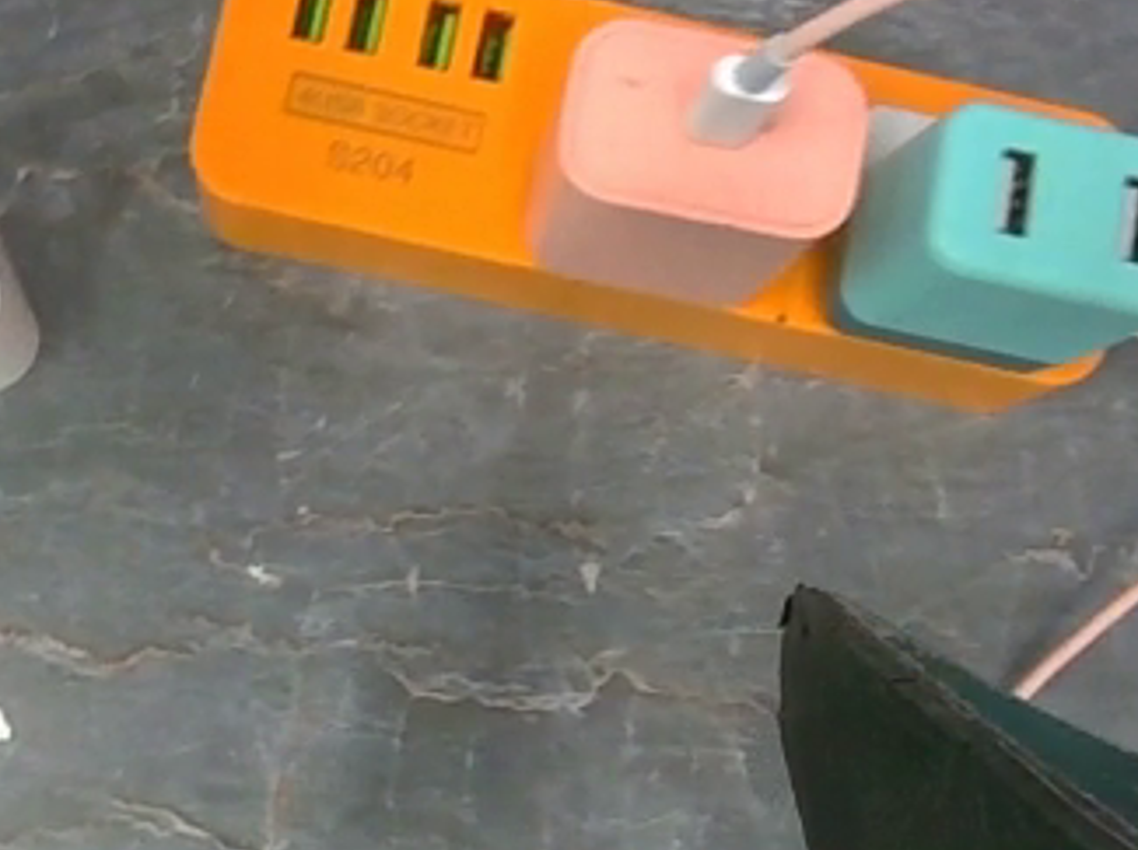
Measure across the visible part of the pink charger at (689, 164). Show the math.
Actual size: about 4.3 cm
Edges: (552, 130), (851, 205)
Size in pixels = sqrt((851 - 552)^2 + (205 - 130)^2) = 308 px
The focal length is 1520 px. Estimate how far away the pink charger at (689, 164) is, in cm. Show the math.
Distance from the camera = focal length * actual size / size in pixels = 1520 * 4.3 / 308 = 21.2 cm
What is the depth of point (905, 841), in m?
0.115
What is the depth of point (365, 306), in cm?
28.1
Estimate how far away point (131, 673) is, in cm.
27.1
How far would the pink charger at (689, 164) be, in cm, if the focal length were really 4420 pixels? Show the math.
Distance from the camera = focal length * actual size / size in pixels = 4420 * 4.3 / 308 = 61.7 cm
